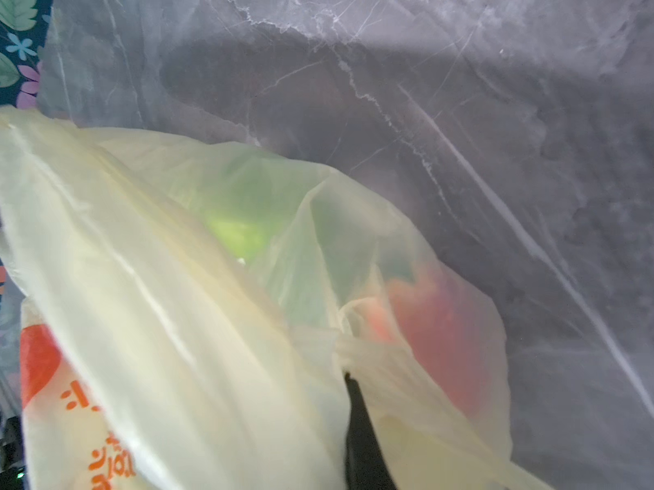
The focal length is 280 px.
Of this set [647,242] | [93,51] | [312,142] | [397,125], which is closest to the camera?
[647,242]

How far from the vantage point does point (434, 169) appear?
0.523 ft

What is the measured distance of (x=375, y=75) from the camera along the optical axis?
0.177 m

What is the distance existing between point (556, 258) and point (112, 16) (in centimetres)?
49.5

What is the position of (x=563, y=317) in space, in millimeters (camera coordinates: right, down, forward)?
(117, 34, 131)

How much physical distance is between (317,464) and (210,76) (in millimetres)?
288

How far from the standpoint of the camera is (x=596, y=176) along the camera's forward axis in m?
0.124

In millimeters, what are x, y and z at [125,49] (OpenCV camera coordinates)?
(-229, -210, 319)

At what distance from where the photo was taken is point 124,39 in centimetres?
32.0

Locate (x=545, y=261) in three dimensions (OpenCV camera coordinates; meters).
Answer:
(0.111, 0.008, 0.134)

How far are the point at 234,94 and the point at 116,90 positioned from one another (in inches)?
7.59

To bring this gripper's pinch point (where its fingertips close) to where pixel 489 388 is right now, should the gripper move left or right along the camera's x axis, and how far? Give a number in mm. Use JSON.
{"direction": "right", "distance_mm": 83}

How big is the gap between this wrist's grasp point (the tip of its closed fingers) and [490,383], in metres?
0.100

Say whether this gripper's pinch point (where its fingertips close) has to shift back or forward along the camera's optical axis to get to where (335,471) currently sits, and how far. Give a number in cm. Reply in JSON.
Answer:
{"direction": "back", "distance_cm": 3.6}

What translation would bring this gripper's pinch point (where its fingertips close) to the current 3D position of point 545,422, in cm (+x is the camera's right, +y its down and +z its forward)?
(10.6, 3.6, 3.9)

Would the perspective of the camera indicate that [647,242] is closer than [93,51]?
Yes

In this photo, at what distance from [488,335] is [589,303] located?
0.047 meters

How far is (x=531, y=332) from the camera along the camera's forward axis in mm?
137

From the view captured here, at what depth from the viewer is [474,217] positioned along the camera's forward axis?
14.9 centimetres

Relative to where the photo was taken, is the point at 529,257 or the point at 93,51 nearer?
the point at 529,257

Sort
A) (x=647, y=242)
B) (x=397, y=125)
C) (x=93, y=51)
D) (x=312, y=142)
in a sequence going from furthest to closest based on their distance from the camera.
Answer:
(x=93, y=51) > (x=312, y=142) > (x=397, y=125) > (x=647, y=242)

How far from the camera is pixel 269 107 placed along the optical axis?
8.61 inches

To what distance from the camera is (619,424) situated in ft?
0.398

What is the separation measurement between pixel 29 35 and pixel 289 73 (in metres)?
0.555

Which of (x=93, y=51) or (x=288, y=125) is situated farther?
(x=93, y=51)

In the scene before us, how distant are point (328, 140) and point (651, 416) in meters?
0.215

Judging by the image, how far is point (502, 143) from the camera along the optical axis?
0.468 feet
